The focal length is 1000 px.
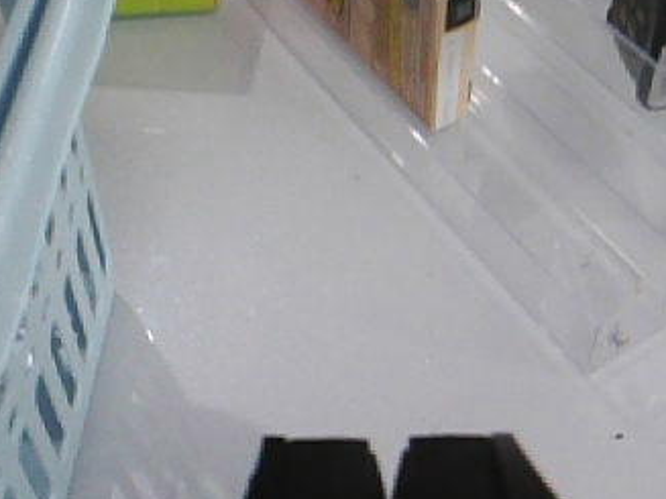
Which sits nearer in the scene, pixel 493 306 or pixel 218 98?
pixel 493 306

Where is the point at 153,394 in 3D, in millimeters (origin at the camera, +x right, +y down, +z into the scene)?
(-71, 57, 403)

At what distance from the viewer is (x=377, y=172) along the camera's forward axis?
0.47m

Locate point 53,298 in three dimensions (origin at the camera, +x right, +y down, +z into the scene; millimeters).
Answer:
(-89, 16, 326)

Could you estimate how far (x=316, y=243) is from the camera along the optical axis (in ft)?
1.46

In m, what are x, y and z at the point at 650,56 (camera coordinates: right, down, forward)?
(0.115, -0.070, 0.359)

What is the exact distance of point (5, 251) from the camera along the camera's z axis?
0.22 m

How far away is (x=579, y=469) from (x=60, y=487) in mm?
189

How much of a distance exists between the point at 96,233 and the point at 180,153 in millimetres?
99

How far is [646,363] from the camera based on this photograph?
402mm

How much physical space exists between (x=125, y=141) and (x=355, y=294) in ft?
0.47

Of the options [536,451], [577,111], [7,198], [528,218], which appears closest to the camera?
[7,198]

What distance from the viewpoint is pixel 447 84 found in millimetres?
452

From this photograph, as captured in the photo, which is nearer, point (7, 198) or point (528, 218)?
point (7, 198)

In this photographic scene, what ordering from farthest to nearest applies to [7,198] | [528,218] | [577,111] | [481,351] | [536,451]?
[577,111] > [528,218] > [481,351] > [536,451] > [7,198]

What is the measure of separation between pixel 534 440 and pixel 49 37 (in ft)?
0.77

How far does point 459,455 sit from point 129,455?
29.6 centimetres

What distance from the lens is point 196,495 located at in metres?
0.38

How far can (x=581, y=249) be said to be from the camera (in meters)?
0.44

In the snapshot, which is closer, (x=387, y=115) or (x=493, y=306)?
(x=493, y=306)

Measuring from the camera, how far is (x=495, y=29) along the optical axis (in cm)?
52.2

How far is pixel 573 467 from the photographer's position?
0.38 metres

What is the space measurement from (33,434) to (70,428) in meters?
0.04
